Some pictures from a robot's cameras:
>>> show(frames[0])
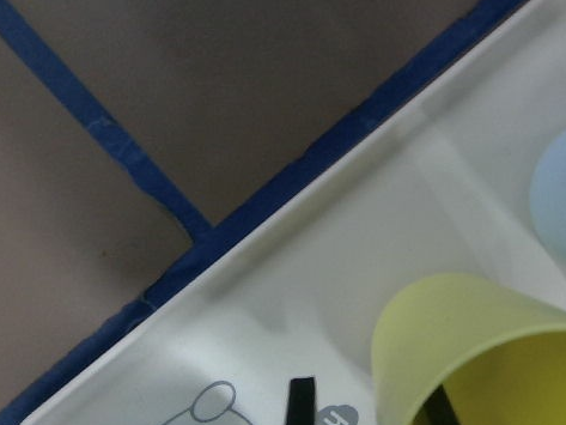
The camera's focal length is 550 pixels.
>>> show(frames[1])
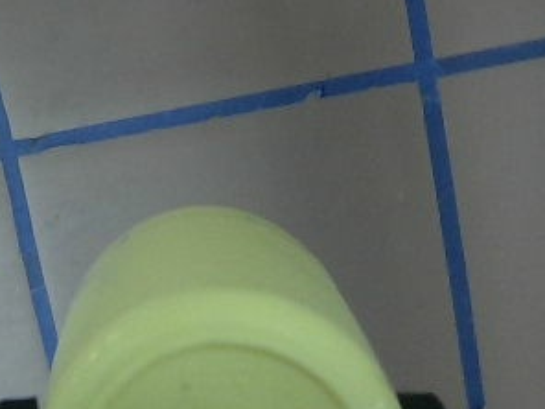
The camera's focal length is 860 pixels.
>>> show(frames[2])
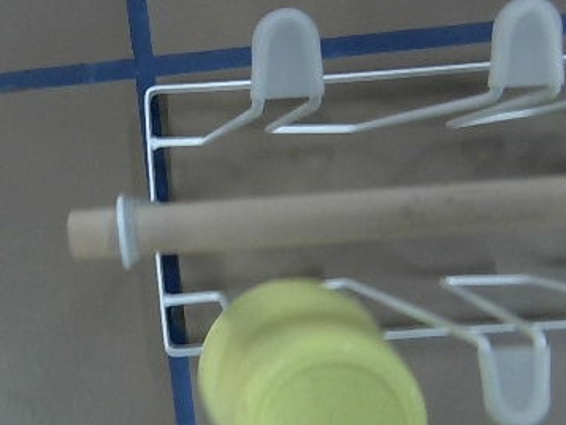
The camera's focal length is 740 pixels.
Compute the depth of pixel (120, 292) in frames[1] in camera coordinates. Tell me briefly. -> Estimated at 148 mm.
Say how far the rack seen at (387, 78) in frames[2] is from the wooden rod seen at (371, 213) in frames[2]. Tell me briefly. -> Roughly 192 mm.
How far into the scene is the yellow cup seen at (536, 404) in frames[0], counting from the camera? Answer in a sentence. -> The depth is 178 mm.
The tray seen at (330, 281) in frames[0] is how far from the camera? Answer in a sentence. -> It's about 200 mm away.
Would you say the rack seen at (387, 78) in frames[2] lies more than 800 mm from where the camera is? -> No.
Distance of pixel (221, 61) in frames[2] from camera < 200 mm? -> No.
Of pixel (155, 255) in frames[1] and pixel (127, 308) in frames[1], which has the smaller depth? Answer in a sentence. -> Pixel (127, 308) in frames[1] is closer to the camera.
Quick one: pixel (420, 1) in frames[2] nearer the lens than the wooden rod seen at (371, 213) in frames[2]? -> No.
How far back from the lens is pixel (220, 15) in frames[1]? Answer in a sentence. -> Its depth is about 462 mm.
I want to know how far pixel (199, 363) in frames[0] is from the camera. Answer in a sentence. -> That's 205 mm.
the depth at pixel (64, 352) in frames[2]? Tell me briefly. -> Looks like 360 mm.
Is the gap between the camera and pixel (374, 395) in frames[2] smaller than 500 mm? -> Yes.
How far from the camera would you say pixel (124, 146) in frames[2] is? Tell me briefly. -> Somewhere near 363 mm.
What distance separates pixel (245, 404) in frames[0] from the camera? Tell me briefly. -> About 208 mm.
